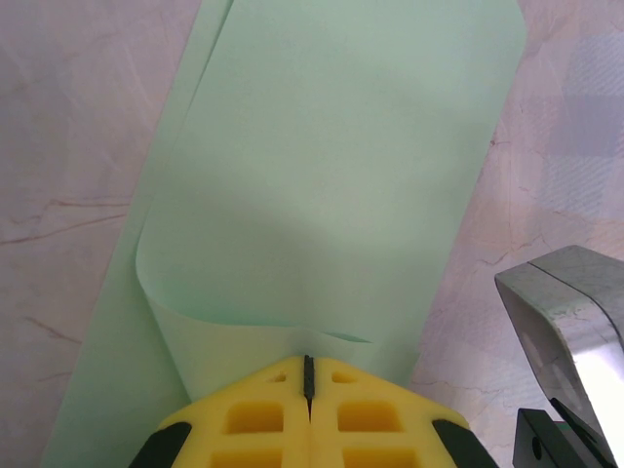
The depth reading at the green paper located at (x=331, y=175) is 87 millimetres.
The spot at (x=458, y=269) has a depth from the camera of 139 millimetres.
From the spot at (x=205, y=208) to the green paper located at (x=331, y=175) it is 32 millimetres.
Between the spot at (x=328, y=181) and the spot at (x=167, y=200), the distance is 37 millimetres.
